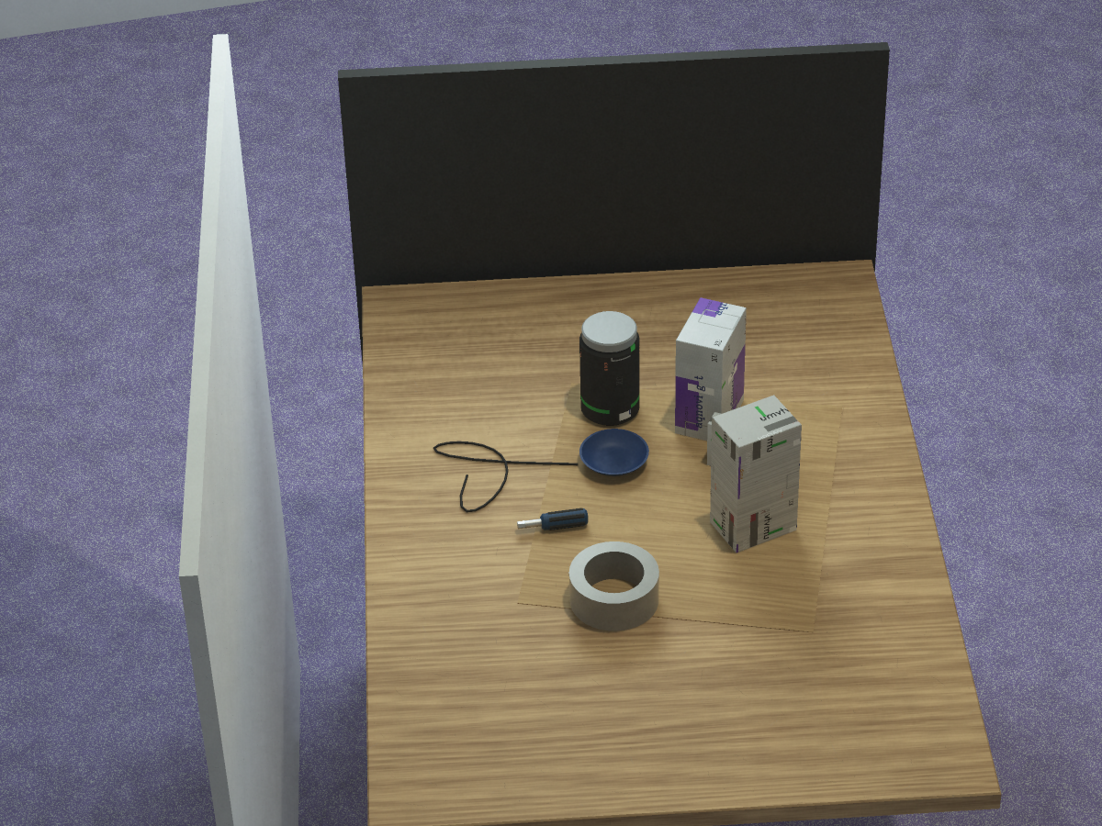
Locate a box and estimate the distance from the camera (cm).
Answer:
(755, 473), 351.9 cm

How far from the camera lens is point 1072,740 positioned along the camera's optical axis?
440.4 centimetres

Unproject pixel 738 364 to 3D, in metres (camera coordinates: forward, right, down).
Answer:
(3.754, 0.253, -0.065)

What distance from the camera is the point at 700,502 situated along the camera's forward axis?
3670mm

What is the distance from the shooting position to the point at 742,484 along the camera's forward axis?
3.520 m

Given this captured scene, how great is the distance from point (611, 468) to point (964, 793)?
2.329 ft

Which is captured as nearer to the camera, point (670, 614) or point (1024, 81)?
point (670, 614)

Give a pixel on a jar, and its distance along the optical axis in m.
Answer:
(609,368), 3.719 m

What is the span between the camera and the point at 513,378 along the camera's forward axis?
12.716 feet

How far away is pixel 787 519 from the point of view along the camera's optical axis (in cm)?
360.2

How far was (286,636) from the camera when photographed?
4.260m

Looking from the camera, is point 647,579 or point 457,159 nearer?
point 647,579

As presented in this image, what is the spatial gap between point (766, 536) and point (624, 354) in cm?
31.8

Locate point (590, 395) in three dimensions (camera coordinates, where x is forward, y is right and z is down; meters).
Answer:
(3.763, 0.053, -0.024)

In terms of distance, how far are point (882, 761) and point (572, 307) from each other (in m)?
0.956

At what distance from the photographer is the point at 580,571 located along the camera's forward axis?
350.5 centimetres

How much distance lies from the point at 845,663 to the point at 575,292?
0.825 m

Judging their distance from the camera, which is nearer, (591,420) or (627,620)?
(627,620)

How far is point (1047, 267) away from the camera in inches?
210.21
